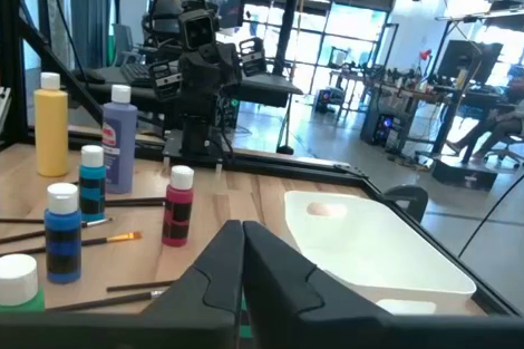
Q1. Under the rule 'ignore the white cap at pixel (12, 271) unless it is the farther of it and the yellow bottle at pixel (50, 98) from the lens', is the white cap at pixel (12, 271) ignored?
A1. yes

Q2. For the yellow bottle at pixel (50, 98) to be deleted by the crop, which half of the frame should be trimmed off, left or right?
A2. left

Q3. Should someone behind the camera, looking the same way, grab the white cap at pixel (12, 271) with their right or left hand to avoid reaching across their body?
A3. left

